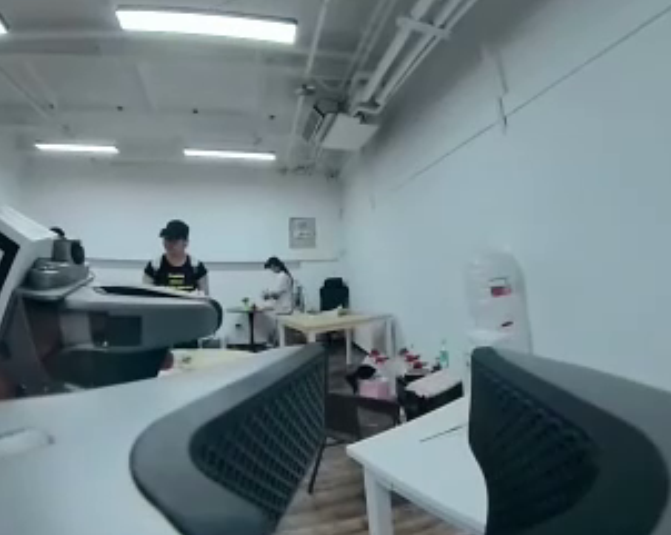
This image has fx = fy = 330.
The camera sees the surface at 369,416 at a depth of 1.87 metres.
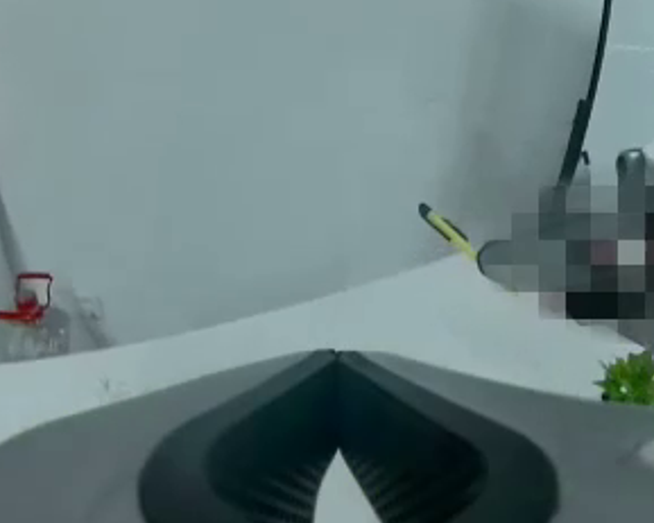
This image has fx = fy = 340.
The camera sees the surface at 12,250 at a depth of 0.81 metres.
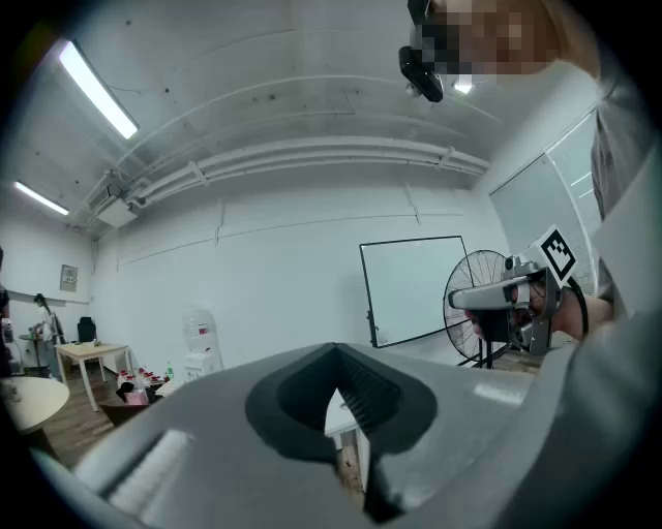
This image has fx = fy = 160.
The camera sees the surface at 222,189 at a depth of 1.75 metres.
